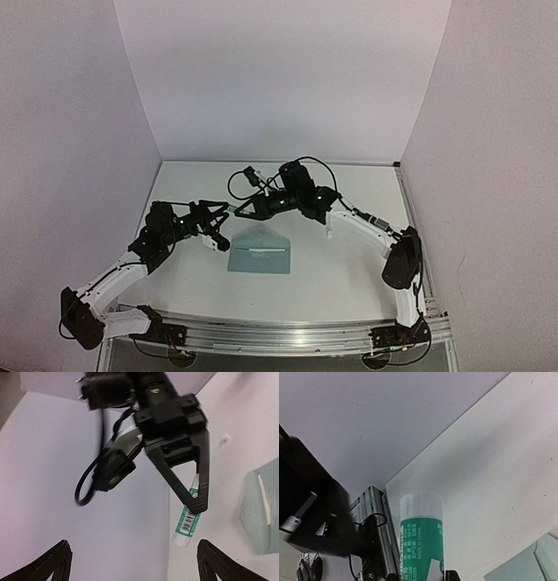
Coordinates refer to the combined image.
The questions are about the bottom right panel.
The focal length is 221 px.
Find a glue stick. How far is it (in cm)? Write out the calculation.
Position in the image: (422, 547)
Endpoints: (400, 558), (444, 558)
Apparent span = 444 − 400 = 44 px
True span ≈ 1.9 cm
Distance from the camera = focal length × true span ÷ apparent span = 221 × 1.9 ÷ 44 = 9.5 cm
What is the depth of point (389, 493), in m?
0.65
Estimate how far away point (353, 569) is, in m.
0.57
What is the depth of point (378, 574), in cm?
47.8
